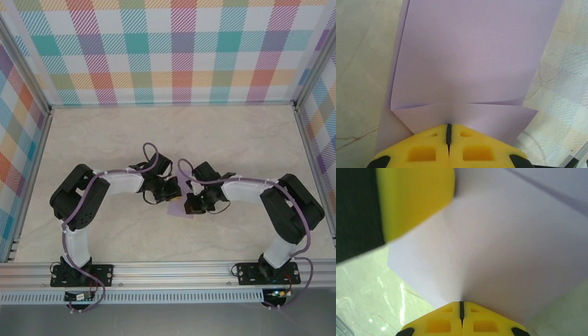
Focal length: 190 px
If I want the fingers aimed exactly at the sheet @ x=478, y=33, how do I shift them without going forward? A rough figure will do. 1 inch to the right / 2 inches up
